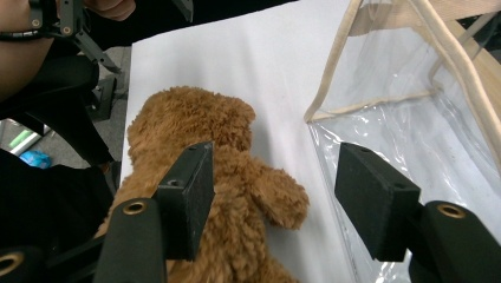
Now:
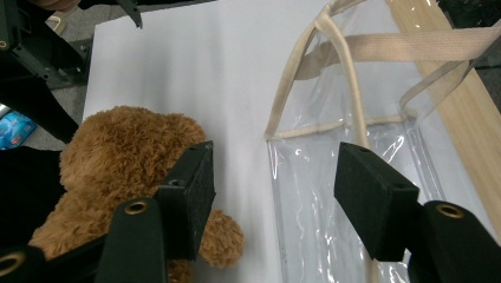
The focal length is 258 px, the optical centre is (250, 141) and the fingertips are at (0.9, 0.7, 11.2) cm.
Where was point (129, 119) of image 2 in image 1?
[192, 91]
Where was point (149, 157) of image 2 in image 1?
[215, 121]
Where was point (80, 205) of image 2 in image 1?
[161, 156]
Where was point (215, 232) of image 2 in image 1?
[284, 185]
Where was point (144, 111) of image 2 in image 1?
[201, 89]
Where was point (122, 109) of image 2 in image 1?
[182, 86]
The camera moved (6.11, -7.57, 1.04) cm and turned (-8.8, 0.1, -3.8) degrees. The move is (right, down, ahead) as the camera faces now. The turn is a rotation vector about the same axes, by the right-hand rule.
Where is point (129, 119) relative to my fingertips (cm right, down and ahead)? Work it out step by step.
Same point in image 1: (192, 91)
Lens distortion: small
Corrected for the turn = (192, 91) rotated by (8.8, -0.1, 3.8) degrees = (194, 44)
Shift in y = 44 − 119 = -75 px
Pixels from centre = 44 − 141 = -97 px
Depth = (focal length × move down − pixels from centre × move ahead) / shift = (258 × (-7.57) − (-97) × 1.04) / (-75) = (-1953.06 − (-100.88)) / (-75) = -1852.18 / (-75) = 24.7 cm
Right of the camera = (x − centre x) × depth / focal length = (129 − 250) × 24.7 / 258 = -11.6 cm
Down from the camera = (y − centre y) × depth / focal length = (119 − 141) × 24.7 / 258 = -2.1 cm
Offset = (right, down, depth) − fingertips = (-11.6, -2.1, 24.7) − (0.9, 0.7, 11.2) = (-12.5, -2.8, 13.5) cm
Between the fingers? no
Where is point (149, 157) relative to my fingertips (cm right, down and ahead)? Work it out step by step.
Same point in image 1: (215, 121)
Lens distortion: small
Corrected for the turn = (215, 121) rotated by (8.8, -0.1, 3.8) degrees = (216, 78)
Shift in y = 78 − 157 = -79 px
Pixels from centre = 78 − 141 = -63 px
Depth = (focal length × move down − pixels from centre × move ahead) / shift = (258 × (-7.57) − (-63) × 1.04) / (-79) = (-1953.06 − (-65.52)) / (-79) = -1887.54 / (-79) = 23.9 cm
Right of the camera = (x − centre x) × depth / focal length = (149 − 250) × 23.9 / 258 = -9.4 cm
Down from the camera = (y − centre y) × depth / focal length = (157 − 141) × 23.9 / 258 = 1.5 cm
Offset = (right, down, depth) − fingertips = (-9.4, 1.5, 23.9) − (0.9, 0.7, 11.2) = (-10.3, 0.8, 12.7) cm
Between the fingers? no
